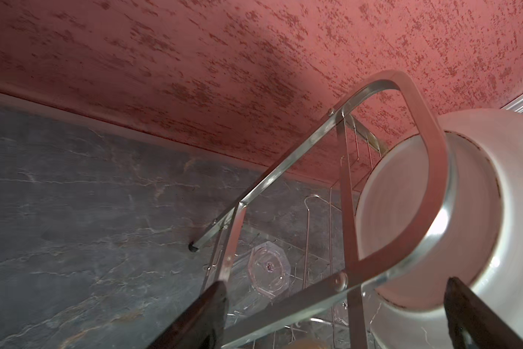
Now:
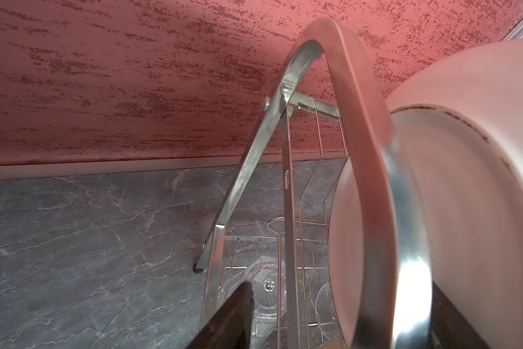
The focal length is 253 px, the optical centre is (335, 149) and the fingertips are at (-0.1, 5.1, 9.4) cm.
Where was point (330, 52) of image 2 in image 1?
[406, 87]
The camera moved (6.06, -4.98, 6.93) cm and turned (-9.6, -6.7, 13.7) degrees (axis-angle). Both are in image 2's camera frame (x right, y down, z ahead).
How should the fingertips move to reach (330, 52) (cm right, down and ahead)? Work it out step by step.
In image 1: (406, 87)
Lens distortion: small
Without the rotation = (406, 87) rotated by (9.6, 6.7, -13.7) degrees = (421, 16)
Disparity in x = 421 - 330 = 91 px
Pixels from centre = 421 - 335 = 86 px
Depth = (focal length · move right - pixels from centre · move ahead) / disparity = (253 · 6.06 - 86 · 6.93) / 91 = (1533.18 - 595.98) / 91 = 937.2 / 91 = 10.3 cm
Right of the camera ≈ -0.2 cm
Down from the camera ≈ -3.7 cm
From the fingertips = (right, down, depth) - fingertips = (-0.2, -3.7, 10.3) - (-0.1, 5.1, 9.4) = (-0.1, -8.8, 0.9) cm
If I closed now, would that point be between the fingertips? no
